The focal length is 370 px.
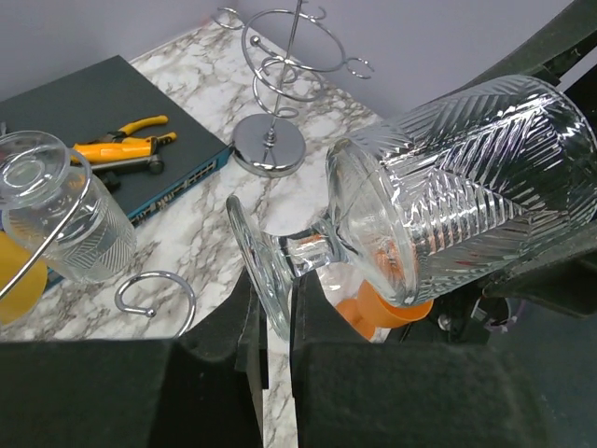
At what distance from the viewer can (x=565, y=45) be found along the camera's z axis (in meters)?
0.161

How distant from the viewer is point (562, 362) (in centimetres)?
64.0

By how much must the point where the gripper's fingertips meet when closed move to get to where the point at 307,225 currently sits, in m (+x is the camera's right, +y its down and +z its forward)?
(0.017, -0.025, 0.506)

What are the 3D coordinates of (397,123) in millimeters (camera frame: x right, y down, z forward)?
(32, -35, 123)

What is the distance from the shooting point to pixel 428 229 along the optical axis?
0.353 ft

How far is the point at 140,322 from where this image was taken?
20.03 inches

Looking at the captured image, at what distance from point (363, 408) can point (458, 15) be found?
2.596 feet

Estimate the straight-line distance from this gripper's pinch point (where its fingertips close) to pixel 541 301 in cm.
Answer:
10.9

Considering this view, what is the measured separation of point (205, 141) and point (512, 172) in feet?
1.921

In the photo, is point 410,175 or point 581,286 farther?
point 581,286

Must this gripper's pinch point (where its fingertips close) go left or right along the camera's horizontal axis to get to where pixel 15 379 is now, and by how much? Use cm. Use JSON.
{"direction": "left", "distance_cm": 1.8}

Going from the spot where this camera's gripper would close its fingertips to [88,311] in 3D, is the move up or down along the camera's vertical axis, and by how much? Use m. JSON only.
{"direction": "down", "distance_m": 0.095}

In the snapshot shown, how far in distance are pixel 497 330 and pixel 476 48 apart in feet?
1.696

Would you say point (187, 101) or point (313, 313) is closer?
point (313, 313)

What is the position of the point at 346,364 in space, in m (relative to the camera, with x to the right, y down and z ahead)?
(0.004, 0.012, 0.032)

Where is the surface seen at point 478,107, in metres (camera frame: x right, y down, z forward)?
(0.057, -0.039, 0.118)

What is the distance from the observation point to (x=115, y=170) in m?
0.548

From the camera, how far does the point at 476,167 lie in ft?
0.362

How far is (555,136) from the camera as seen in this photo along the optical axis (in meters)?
0.111

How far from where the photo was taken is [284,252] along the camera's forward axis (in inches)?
4.94

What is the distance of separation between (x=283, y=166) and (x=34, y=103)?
1.370 feet

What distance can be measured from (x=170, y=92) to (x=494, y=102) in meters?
0.726

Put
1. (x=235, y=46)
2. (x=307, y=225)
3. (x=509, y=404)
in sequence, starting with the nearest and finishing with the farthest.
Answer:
1. (x=509, y=404)
2. (x=307, y=225)
3. (x=235, y=46)

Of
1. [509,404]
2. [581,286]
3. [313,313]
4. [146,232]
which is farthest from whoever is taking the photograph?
[146,232]

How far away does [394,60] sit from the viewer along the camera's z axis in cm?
77.1

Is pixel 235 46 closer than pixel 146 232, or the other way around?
pixel 146 232

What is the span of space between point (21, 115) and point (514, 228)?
70.2 cm
